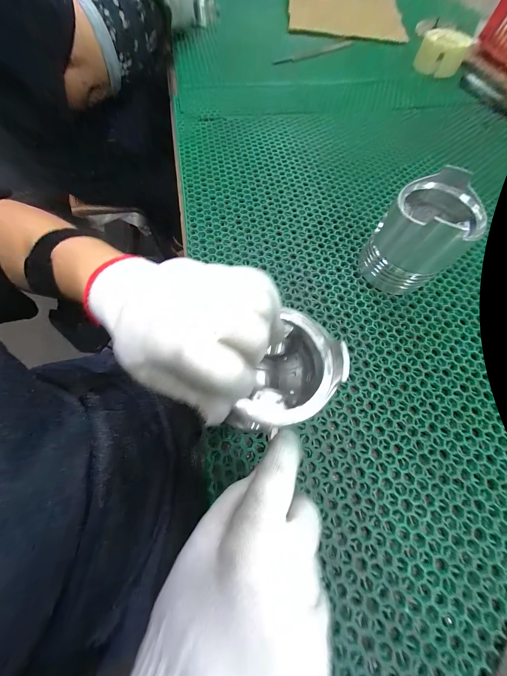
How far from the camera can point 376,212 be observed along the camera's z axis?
12.86 inches

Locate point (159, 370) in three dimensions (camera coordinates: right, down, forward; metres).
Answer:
(-0.054, 0.019, 0.126)

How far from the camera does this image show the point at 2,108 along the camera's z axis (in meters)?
0.525

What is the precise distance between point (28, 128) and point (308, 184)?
2.476 ft

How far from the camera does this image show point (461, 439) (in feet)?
0.691

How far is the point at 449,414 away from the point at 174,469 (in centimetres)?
36.2

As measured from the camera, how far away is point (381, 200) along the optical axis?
0.337m

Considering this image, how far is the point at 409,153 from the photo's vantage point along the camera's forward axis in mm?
387

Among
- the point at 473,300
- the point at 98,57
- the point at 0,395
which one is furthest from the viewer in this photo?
the point at 98,57

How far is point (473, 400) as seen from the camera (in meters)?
0.225

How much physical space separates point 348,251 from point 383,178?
18.2 cm

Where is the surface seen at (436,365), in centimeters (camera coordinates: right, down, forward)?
(19.8, 3.0, 23.9)

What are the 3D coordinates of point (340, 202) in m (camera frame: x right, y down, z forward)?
(0.130, -0.204, 0.333)

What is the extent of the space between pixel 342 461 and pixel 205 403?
0.156m

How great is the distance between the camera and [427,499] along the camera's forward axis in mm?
191

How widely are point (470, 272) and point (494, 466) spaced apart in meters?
0.229

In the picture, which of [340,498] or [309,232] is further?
[309,232]

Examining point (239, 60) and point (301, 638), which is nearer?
point (301, 638)

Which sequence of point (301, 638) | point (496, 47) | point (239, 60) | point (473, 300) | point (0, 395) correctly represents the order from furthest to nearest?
point (239, 60)
point (496, 47)
point (473, 300)
point (0, 395)
point (301, 638)

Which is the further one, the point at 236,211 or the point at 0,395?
the point at 236,211

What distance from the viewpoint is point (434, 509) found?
0.188m

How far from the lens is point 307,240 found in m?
0.303

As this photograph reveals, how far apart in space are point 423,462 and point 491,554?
0.074 metres
